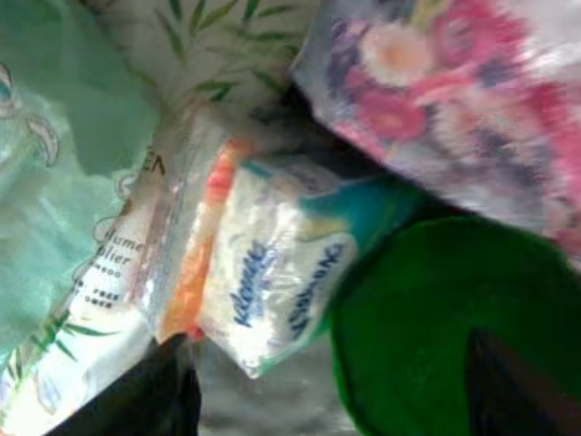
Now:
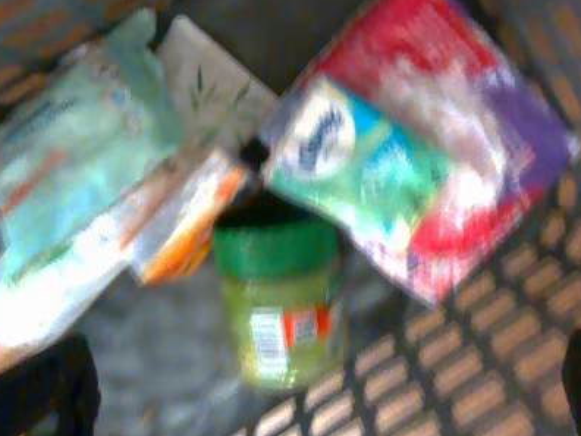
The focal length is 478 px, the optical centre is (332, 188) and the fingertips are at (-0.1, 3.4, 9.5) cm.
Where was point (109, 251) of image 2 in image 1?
[124, 309]
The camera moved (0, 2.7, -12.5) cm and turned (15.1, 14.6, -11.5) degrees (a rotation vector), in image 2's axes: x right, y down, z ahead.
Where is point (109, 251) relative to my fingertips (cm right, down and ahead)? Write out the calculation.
Match in image 1: (124, 309)
Lens distortion: small
Without the rotation = (124, 309) rotated by (-15.1, -14.6, 11.5) degrees = (-122, 419)
Shift in x = -122 − 109 = -231 px
Pixels from centre = -122 − 332 = -454 px
Depth = (focal length × move right − pixels from centre × move ahead) ÷ shift = (478 × 0 − (-454) × (-12.5)) ÷ (-231) = (0 − 5675) ÷ (-231) = -5675 ÷ (-231) = 24.6 cm
Right of the camera = (x − centre x) × depth ÷ focal length = (109 − 332) × 24.6 ÷ 478 = -11.5 cm
Down from the camera = (y − centre y) × depth ÷ focal length = (251 − 188) × 24.6 ÷ 478 = 3.2 cm
From the fingertips = (right, down, depth) − fingertips = (-11.5, 3.2, 24.6) − (-0.1, 3.4, 9.5) = (-11.4, -0.2, 15.1) cm
Would closing now pinch that exact spot? no
